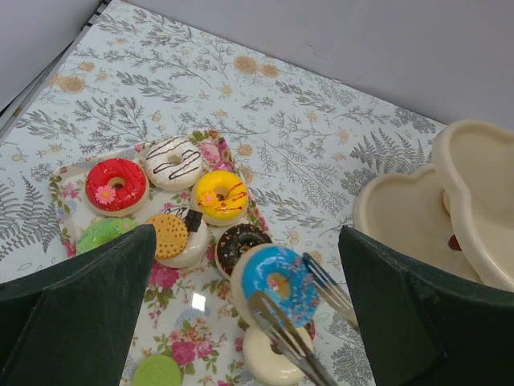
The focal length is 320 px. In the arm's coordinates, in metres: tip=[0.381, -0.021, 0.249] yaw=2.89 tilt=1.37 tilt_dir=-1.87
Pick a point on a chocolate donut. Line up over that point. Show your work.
Chocolate donut: pixel (242, 237)
Going straight down, the gripper lands at: (198, 304)
Error right in the picture ≈ 0.039 m
Error up in the picture ≈ 0.069 m
Picture right, in the arm's axes = (cos(yaw), sin(yaw)) = (cos(2.89), sin(2.89)) = (-0.969, 0.249)
Picture up, in the arm's axes = (-sin(yaw), cos(yaw)) = (-0.249, -0.969)
Move = error right × picture right + error up × picture up = 0.039 × (-0.969, 0.249) + 0.069 × (-0.249, -0.969) = (-0.055, -0.057) m
Goal = tip + move = (0.381, -0.021) + (-0.055, -0.057) = (0.326, -0.078) m
Distance to move = √((-0.055)² + (-0.057)²) = 0.079 m
Lined up before the move (within 0.02 m)? 0.079 ≥ 0.02, so no
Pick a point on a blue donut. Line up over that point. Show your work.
Blue donut: pixel (271, 260)
Going straight down, the gripper lands at: (198, 304)
Error right in the picture ≈ 0.043 m
Error up in the picture ≈ 0.016 m
Picture right, in the arm's axes = (cos(yaw), sin(yaw)) = (cos(2.89), sin(2.89)) = (-0.969, 0.249)
Picture up, in the arm's axes = (-sin(yaw), cos(yaw)) = (-0.249, -0.969)
Move = error right × picture right + error up × picture up = 0.043 × (-0.969, 0.249) + 0.016 × (-0.249, -0.969) = (-0.046, -0.005) m
Goal = tip + move = (0.381, -0.021) + (-0.046, -0.005) = (0.335, -0.026) m
Distance to move = √((-0.046)² + (-0.005)²) = 0.046 m
Lined up before the move (within 0.02 m)? 0.046 ≥ 0.02, so no
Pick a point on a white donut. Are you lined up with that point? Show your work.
White donut: pixel (173, 160)
Going straight down, the gripper lands at: (198, 304)
Error right in the picture ≈ -0.046 m
Error up in the picture ≈ 0.155 m
Picture right, in the arm's axes = (cos(yaw), sin(yaw)) = (cos(2.89), sin(2.89)) = (-0.969, 0.249)
Picture up, in the arm's axes = (-sin(yaw), cos(yaw)) = (-0.249, -0.969)
Move = error right × picture right + error up × picture up = -0.046 × (-0.969, 0.249) + 0.155 × (-0.249, -0.969) = (0.006, -0.162) m
Goal = tip + move = (0.381, -0.021) + (0.006, -0.162) = (0.387, -0.183) m
Distance to move = √(0.006² + (-0.162)²) = 0.162 m
Lined up (within 0.02 m)? 0.162 ≥ 0.02, so no
